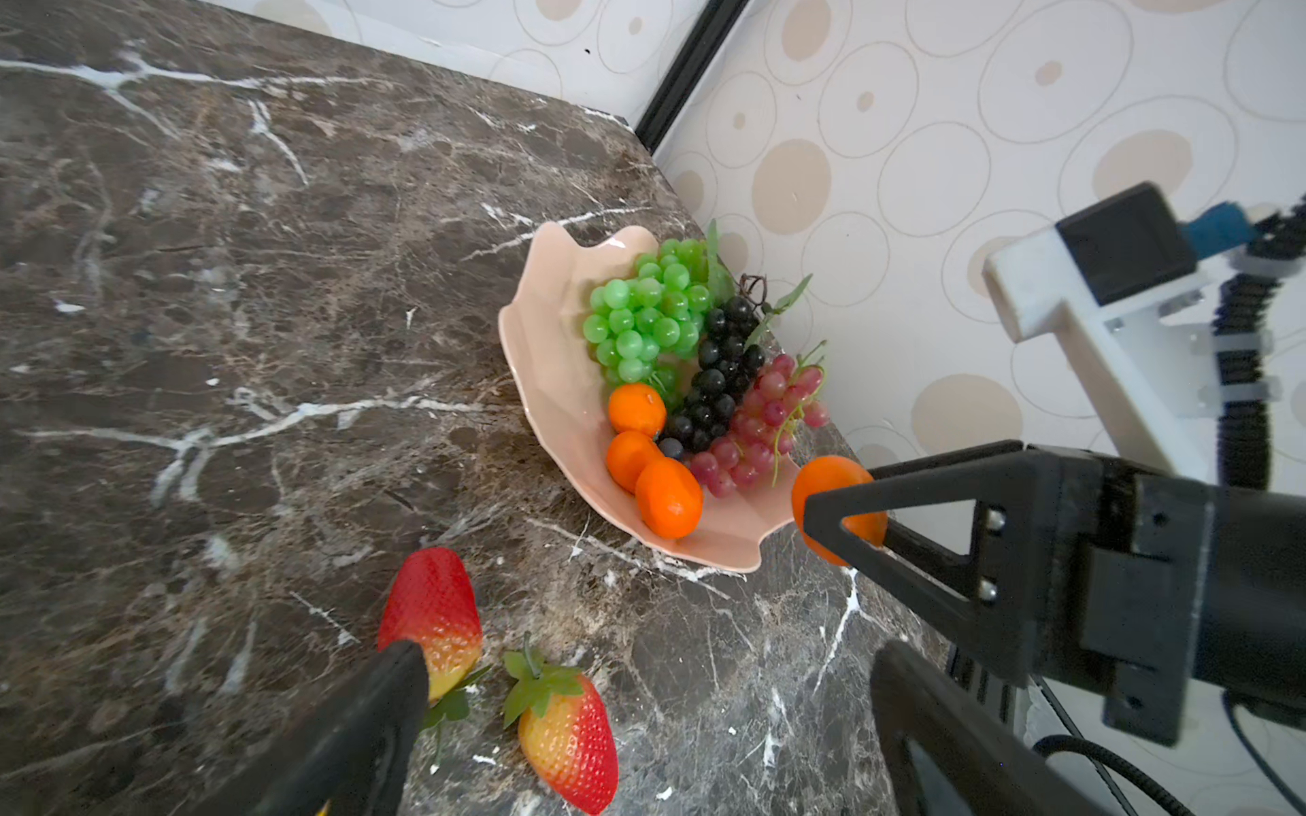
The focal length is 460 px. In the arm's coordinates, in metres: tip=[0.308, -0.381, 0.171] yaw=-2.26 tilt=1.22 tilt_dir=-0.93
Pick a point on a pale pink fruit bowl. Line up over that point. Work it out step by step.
Pale pink fruit bowl: at (545, 355)
Spot straight below the gripper: (440, 745)
Offset right in the image ≈ 0.007 m
Offset up in the image ≈ 0.196 m
Image right, in the arm's axes = (cos(yaw), sin(yaw)) = (cos(-2.26), sin(-2.26)) = (-0.636, -0.772)
Image up, in the arm's axes = (-sin(yaw), cos(yaw)) = (0.772, -0.636)
Move = offset right × image right + offset up × image up = 0.007 × (-0.636, -0.772) + 0.196 × (0.772, -0.636) = (0.147, -0.130) m
New position = tip + move = (0.308, -0.381) + (0.147, -0.130) = (0.455, -0.511) m
Length of the move = √(0.147² + (-0.130)²) = 0.196 m
Lined up before moving (within 0.02 m)? 0.196 ≥ 0.02, so no
